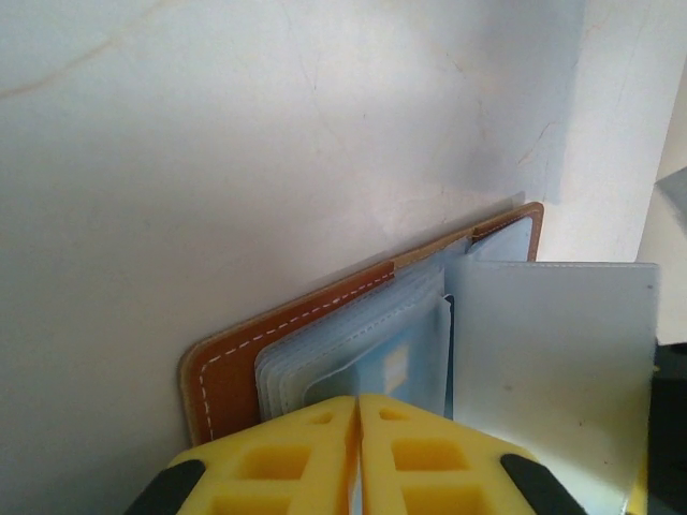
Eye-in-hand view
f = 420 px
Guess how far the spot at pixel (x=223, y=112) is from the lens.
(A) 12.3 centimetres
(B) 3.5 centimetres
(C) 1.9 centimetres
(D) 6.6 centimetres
D
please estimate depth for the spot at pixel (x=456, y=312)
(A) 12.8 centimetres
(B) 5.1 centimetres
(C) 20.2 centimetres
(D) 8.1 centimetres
A
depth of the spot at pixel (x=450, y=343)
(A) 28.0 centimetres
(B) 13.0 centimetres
B
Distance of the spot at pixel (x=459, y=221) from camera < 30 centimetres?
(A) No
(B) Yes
B
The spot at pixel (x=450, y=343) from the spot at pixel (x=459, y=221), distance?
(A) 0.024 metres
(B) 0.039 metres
B
